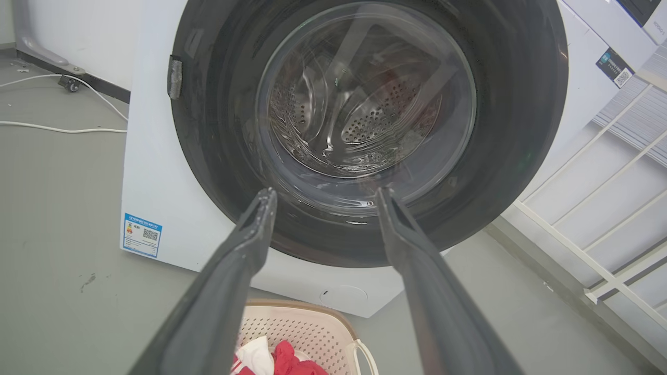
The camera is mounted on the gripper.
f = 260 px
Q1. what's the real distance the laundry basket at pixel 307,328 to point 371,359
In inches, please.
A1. 5.6 inches

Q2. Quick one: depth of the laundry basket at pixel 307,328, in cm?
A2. 52.5 centimetres

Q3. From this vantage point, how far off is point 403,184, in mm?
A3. 439 millimetres

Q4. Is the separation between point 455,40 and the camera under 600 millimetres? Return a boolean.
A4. true

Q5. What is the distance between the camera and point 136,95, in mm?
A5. 343 millimetres

